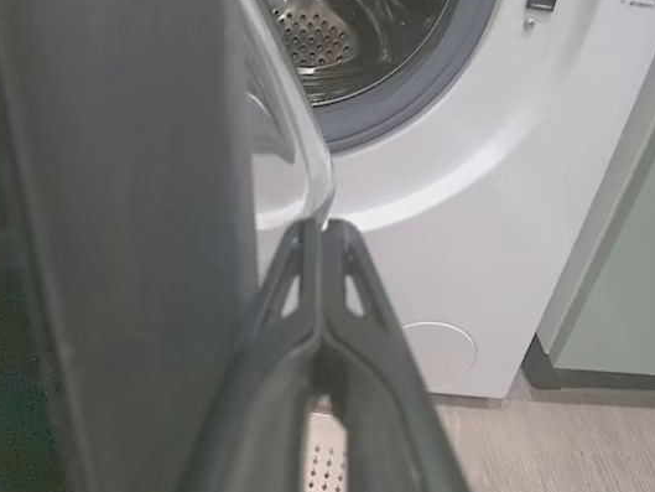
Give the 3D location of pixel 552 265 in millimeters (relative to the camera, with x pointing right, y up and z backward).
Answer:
(218, -18, -594)

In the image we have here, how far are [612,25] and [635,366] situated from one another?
1.382 ft

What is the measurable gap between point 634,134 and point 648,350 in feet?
0.914

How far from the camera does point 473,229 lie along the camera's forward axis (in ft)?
1.864

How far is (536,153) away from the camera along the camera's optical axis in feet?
1.676

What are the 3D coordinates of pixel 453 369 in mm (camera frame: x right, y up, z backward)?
(140, -136, -699)

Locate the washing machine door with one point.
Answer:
(71,110)

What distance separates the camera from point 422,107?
51.0 cm

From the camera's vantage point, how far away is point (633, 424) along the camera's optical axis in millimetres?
764

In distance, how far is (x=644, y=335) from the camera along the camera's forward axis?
66.8 cm

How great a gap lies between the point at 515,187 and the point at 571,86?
10.3cm

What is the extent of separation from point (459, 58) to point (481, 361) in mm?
354

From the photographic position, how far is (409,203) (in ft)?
1.844

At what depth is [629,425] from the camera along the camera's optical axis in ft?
2.504

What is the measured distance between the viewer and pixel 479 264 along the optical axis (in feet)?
1.954
